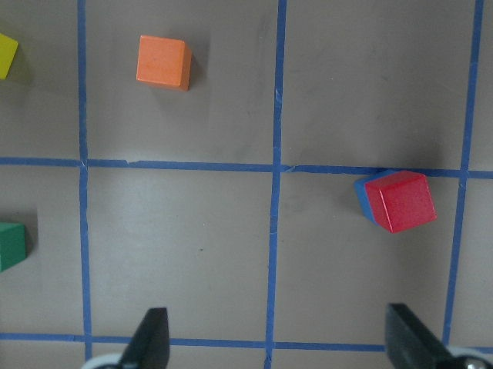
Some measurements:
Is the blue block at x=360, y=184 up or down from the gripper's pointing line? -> up
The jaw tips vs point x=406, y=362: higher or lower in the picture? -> higher
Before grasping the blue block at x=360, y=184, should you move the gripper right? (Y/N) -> Y
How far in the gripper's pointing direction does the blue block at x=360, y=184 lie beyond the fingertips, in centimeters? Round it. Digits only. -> 28
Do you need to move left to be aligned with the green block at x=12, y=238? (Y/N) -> Y
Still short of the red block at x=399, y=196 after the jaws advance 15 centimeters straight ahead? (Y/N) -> Y
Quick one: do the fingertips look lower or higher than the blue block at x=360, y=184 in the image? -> lower
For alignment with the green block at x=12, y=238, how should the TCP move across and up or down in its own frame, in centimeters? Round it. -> left: 31, down: 4
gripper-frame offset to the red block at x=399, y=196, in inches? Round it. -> right: 6, up: 1, forward: 8
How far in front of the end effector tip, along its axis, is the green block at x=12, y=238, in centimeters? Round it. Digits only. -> 28
